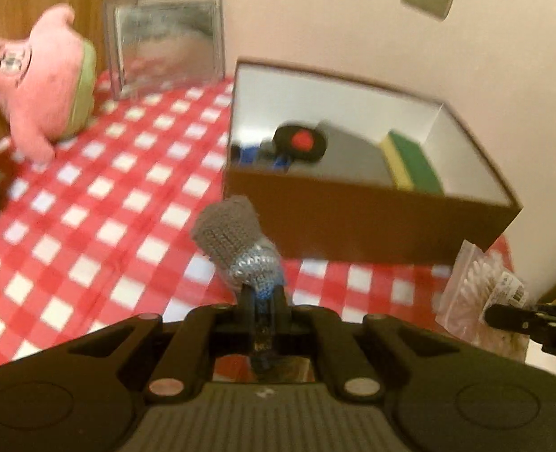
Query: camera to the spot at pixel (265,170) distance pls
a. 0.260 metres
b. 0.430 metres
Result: a. 0.260 metres
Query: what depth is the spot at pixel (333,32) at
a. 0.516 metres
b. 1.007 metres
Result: a. 0.516 metres
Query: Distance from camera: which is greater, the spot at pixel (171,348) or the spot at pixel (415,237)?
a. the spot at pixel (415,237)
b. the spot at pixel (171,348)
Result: a. the spot at pixel (415,237)
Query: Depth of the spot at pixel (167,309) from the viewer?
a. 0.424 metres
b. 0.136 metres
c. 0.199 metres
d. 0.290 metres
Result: d. 0.290 metres
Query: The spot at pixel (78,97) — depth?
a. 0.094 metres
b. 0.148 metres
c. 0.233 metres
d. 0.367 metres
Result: d. 0.367 metres
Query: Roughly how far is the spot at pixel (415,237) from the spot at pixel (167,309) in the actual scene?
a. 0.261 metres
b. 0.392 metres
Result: a. 0.261 metres
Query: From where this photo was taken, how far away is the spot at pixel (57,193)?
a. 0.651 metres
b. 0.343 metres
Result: b. 0.343 metres
